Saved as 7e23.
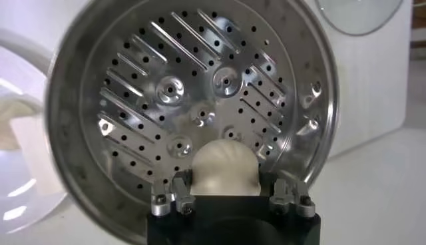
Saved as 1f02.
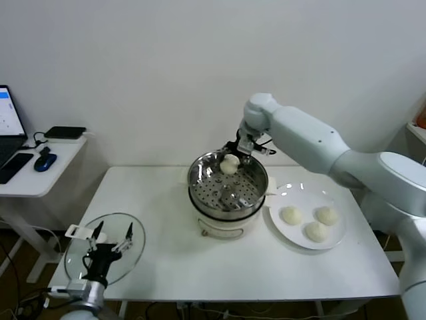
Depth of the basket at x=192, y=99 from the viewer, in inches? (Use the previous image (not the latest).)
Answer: Approx. 11.0 in.
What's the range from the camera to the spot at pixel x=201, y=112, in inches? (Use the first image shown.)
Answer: Approx. 11.3 in.
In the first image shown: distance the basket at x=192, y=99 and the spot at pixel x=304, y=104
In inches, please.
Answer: Approx. 6.1 in.
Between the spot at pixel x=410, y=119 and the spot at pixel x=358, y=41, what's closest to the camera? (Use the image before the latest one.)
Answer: The spot at pixel x=358, y=41.
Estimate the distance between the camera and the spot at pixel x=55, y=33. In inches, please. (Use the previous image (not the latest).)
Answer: Approx. 13.2 in.
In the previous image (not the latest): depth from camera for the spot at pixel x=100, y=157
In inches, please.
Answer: Approx. 10.3 in.
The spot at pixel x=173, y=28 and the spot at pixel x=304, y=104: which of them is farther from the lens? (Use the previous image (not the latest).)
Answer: The spot at pixel x=304, y=104.
